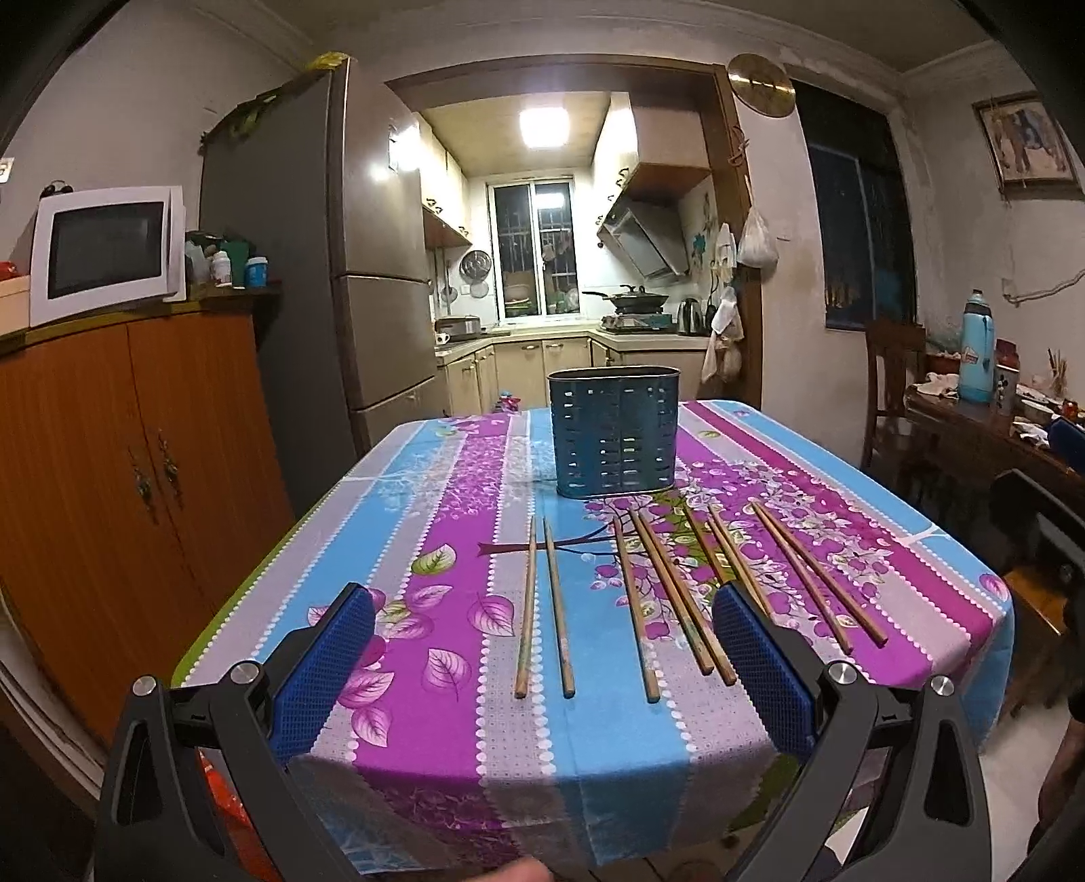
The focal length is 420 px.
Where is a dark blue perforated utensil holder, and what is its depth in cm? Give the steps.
Location: (616, 418)
Endpoints: (554, 435), (676, 425)
Span in the image = √((676 − 554)² + (435 − 425)²) = 122 px
Actual span ≈ 14.2 cm
Depth = focal length × actual span ÷ span in the image = 420 × 14.2 ÷ 122 = 48.9 cm
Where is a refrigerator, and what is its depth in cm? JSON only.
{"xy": [318, 185], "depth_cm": 79.2}
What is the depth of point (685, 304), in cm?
201.3
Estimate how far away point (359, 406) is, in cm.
98.6
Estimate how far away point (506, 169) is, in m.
3.058
